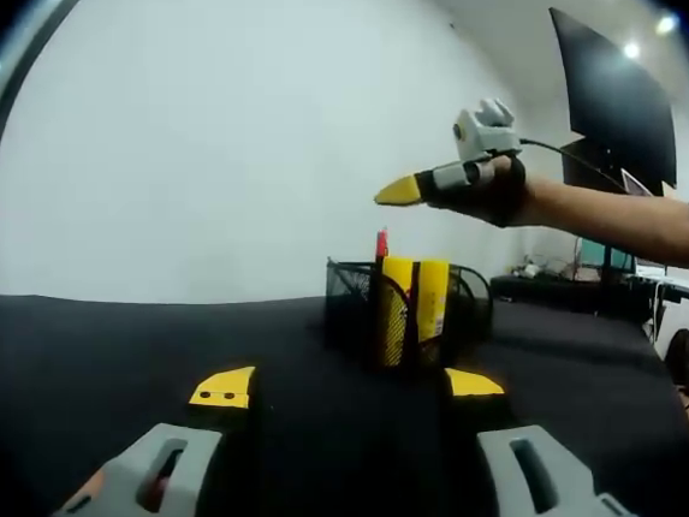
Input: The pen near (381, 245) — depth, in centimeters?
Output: Around 26 centimeters.
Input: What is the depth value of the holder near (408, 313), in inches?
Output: That's 9 inches.
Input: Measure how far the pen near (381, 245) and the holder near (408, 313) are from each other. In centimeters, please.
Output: They're about 7 centimeters apart.
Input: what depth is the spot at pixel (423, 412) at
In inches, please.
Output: Estimated at 6 inches.
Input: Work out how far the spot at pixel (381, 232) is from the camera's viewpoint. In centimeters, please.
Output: Estimated at 26 centimeters.
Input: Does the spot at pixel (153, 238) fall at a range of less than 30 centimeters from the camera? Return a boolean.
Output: False
